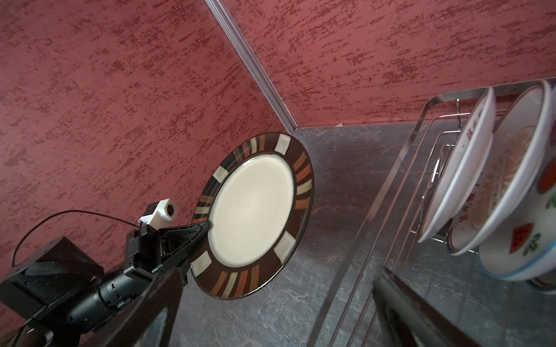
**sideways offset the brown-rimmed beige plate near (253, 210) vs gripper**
32mm left

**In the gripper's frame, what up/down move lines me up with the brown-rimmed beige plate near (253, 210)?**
84mm down

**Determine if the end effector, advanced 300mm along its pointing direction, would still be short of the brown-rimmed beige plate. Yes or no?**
no

